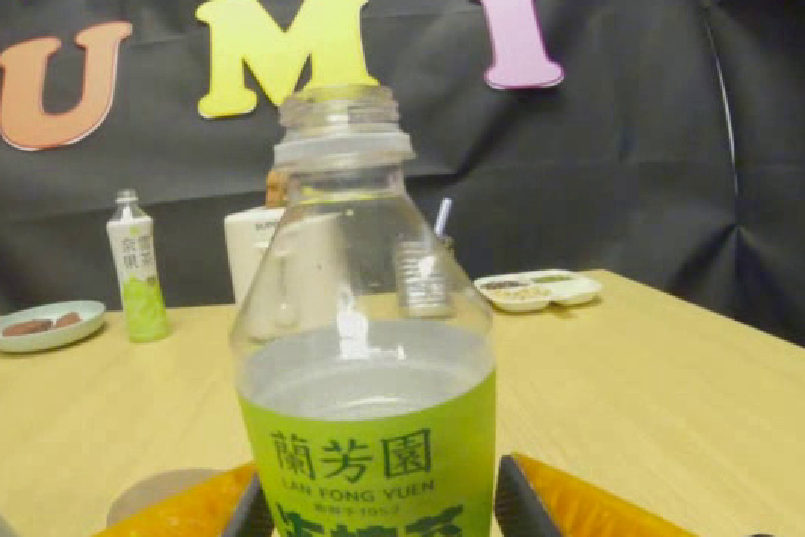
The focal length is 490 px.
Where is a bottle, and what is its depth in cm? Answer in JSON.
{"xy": [362, 353], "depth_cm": 10.1}
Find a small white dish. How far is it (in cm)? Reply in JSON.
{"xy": [32, 341], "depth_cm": 50.1}
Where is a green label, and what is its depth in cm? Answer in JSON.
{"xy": [376, 484], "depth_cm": 9.8}
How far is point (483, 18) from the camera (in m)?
0.754
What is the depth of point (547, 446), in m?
0.274
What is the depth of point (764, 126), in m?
0.640
